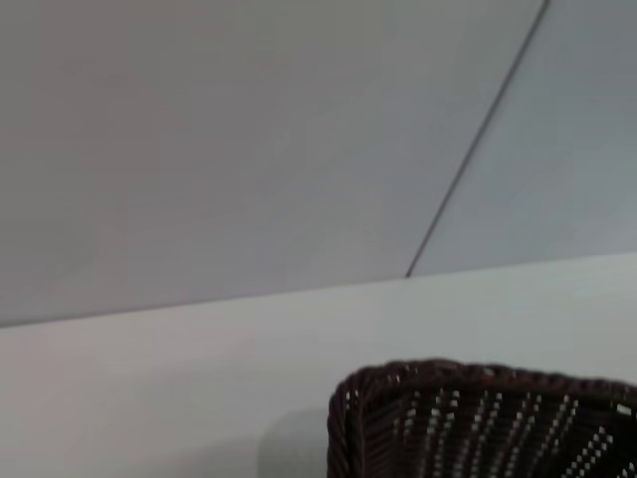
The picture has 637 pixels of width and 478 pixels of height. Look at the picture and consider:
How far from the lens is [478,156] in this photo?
1.446ft

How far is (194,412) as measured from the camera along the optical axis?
0.39 meters

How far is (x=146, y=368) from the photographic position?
40.0 cm

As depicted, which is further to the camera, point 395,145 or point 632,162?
point 632,162

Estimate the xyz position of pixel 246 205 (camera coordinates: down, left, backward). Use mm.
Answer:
(-23, 42, -386)

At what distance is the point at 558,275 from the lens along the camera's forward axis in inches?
23.50

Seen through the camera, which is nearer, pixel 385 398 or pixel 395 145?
pixel 385 398

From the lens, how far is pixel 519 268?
584mm

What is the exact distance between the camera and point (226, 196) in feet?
1.23

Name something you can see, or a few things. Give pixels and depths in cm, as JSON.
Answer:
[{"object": "basket", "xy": [479, 418], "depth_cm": 34.1}]

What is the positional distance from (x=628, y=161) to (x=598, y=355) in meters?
0.17

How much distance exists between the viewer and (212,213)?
38.1 cm

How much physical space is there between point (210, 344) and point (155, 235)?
9.3 cm

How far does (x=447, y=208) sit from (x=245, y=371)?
0.20 metres

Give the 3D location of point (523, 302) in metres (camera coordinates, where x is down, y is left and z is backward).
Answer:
(0.054, -0.189, -0.547)

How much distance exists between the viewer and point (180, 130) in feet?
1.07

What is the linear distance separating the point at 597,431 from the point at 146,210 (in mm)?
294

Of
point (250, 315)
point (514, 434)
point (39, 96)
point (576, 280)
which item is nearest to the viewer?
point (39, 96)
